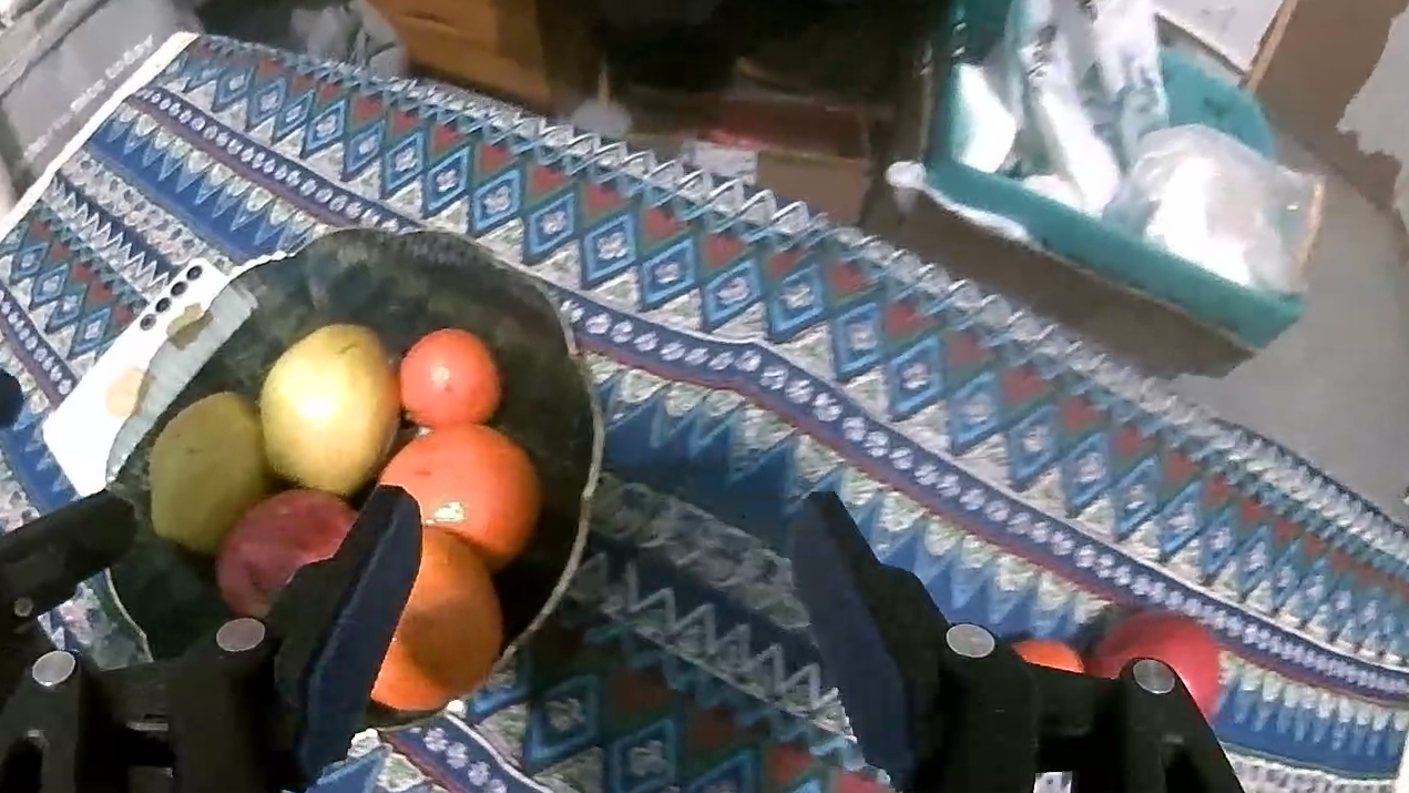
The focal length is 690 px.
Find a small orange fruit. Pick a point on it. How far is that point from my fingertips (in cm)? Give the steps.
Where the fingertips would meet: at (608, 519), depth ~ 12.9 cm
Small orange fruit: at (468, 476), depth ~ 24.9 cm
Ahead = object depth - fingertip depth = 24.9 - 12.9 = 12.0 cm
Right of the fingertips ~ -5.1 cm
Down from the fingertips ~ 1.8 cm
Distance = sqrt(ahead**2 + right**2 + down**2) = sqrt(12.0**2 + (-5.1)**2 + 1.8**2) = 13.2 cm
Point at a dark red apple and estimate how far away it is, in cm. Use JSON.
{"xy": [289, 531], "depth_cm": 23.1}
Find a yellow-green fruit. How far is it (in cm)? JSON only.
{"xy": [210, 471], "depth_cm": 26.0}
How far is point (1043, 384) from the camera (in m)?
0.289
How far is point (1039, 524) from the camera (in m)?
0.270
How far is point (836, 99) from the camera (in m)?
0.712
